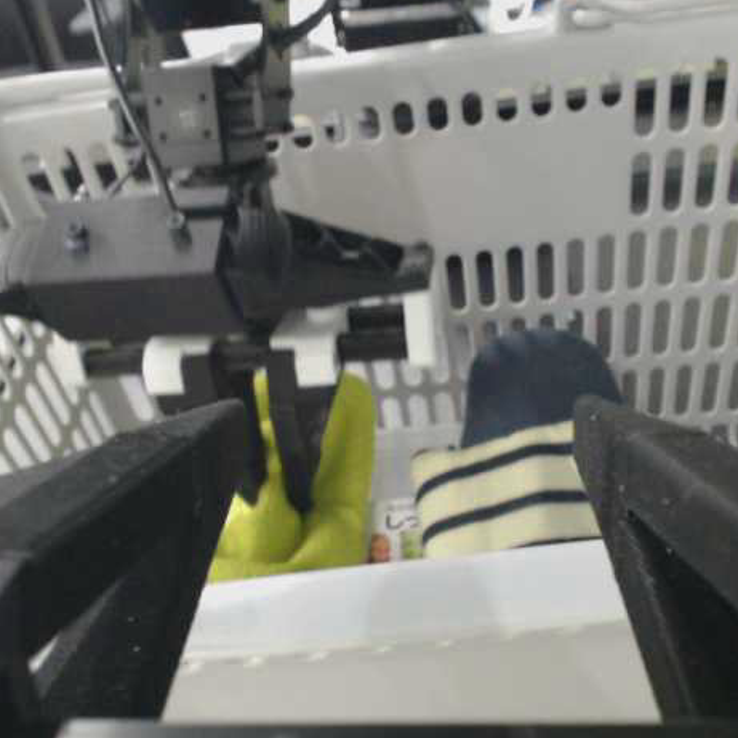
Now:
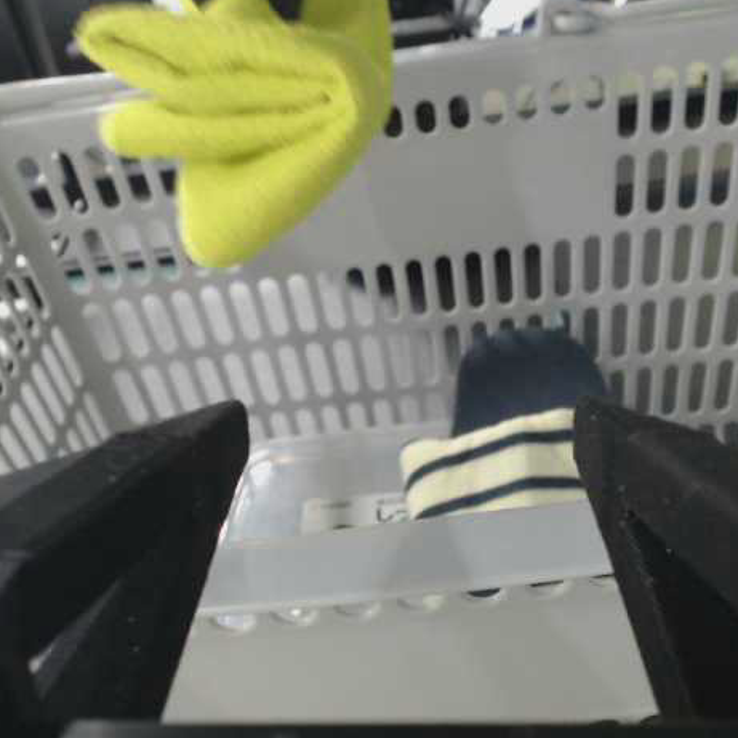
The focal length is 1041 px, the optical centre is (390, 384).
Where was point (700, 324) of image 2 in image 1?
[715, 324]
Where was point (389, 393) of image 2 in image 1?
[398, 391]
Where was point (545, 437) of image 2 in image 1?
[558, 449]
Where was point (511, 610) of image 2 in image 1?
[524, 644]
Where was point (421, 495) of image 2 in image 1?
[432, 508]
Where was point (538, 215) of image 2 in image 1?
[552, 212]
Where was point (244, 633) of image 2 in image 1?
[251, 663]
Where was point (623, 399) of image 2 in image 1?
[636, 399]
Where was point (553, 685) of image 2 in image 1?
[566, 714]
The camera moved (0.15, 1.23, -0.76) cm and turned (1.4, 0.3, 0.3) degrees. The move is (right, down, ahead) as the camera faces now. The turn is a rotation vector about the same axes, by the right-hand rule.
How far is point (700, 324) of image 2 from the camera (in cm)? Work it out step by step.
Match in image 1: (715, 324)
Lens distortion: small
With the camera's turn undone = (715, 324) rotated by (-1.4, -0.3, -0.3) degrees = (708, 348)
Shift in y = 348 - 324 = 24 px
Pixels from centre = 348 - 384 = -36 px
Depth = (focal length × move down - pixels from centre × move ahead) / shift = (1041 × 1.23 - (-36) × (-0.76)) / 24 = (1280.43 - 27.36) / 24 = 1253.07 / 24 = 52.2 cm
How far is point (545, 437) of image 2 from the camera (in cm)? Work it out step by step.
Match in image 1: (558, 449)
Lens distortion: small
With the camera's turn undone = (558, 449) rotated by (-1.4, -0.3, -0.3) degrees = (553, 474)
Shift in y = 474 - 437 = 37 px
Pixels from centre = 474 - 384 = 90 px
Depth = (focal length × move down - pixels from centre × move ahead) / shift = (1041 × 1.23 - 90 × (-0.76)) / 37 = (1280.43 - (-68.4)) / 37 = 1348.83 / 37 = 36.5 cm
